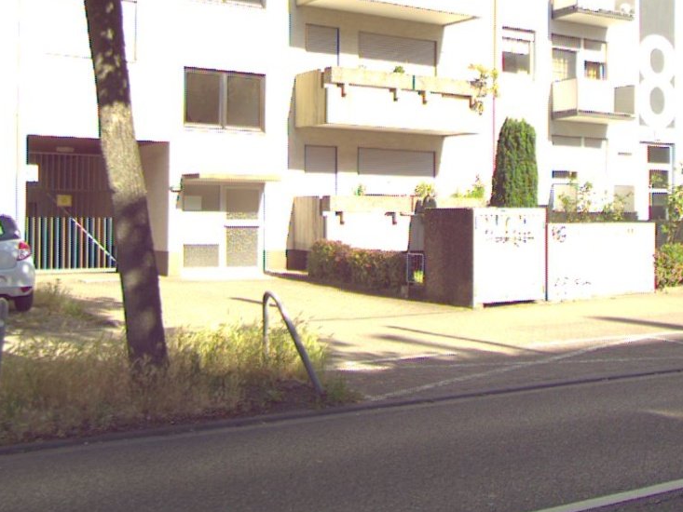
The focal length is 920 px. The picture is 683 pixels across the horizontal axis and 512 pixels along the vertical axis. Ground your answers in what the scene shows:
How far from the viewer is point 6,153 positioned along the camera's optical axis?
17.9m

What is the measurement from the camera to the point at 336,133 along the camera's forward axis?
22.1 m

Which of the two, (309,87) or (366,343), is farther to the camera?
(309,87)

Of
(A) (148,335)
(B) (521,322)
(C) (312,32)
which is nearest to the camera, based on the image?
(A) (148,335)

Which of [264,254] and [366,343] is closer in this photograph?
[366,343]

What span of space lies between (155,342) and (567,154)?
821 inches

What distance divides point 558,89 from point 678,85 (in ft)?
18.8

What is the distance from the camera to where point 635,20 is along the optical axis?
27789 millimetres

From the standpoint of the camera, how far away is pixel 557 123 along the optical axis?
26.1m

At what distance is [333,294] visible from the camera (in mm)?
15377

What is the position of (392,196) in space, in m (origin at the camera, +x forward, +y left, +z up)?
(21.12, -1.18, 1.32)

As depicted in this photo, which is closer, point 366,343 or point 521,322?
point 366,343

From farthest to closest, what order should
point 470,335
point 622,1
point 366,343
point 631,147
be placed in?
1. point 631,147
2. point 622,1
3. point 470,335
4. point 366,343

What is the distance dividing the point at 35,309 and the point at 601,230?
981 centimetres

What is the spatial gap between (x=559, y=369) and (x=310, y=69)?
12919mm

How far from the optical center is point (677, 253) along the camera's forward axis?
690 inches

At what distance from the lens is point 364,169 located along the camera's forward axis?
22684mm

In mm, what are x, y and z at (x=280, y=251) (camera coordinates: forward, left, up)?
(21481, 1412, 110)

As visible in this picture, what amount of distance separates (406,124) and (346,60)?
7.54 ft

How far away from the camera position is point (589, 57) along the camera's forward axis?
1072 inches

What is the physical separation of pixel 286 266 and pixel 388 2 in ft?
22.3

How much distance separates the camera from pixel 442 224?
15.5 metres

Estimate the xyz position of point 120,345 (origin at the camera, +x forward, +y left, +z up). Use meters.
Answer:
(7.87, 1.89, -0.73)
